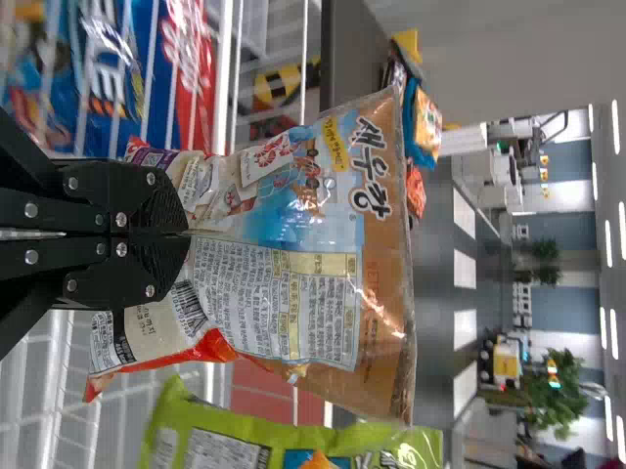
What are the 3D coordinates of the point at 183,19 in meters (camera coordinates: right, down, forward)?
(-0.125, -0.200, 0.357)

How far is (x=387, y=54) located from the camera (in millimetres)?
1297

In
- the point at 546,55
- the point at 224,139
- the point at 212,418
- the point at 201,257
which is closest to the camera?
the point at 201,257

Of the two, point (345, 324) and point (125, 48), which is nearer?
point (345, 324)

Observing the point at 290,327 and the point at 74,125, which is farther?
the point at 74,125

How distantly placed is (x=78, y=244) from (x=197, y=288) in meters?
0.062

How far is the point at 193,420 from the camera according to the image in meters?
0.278

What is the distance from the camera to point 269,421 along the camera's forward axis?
10.46 inches

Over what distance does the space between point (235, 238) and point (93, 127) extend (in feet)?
0.815

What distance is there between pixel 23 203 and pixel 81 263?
0.025 m

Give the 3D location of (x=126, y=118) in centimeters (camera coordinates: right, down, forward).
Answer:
(-16.8, -10.1, 33.8)

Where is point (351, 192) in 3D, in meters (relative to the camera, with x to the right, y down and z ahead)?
(0.015, -0.017, 0.164)

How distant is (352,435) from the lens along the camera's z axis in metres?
0.251

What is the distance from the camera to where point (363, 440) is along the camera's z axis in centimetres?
24.9

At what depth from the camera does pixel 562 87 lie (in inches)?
63.41

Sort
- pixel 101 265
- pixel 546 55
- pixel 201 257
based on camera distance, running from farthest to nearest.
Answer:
pixel 546 55
pixel 201 257
pixel 101 265

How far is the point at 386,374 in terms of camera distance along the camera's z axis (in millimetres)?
151

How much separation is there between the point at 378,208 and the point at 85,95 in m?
0.296

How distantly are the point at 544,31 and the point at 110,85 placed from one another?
4.843ft

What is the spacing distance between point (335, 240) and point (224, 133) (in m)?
0.260

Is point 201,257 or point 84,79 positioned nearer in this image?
point 201,257

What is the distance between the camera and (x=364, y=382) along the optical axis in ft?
0.504

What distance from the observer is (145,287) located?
141mm
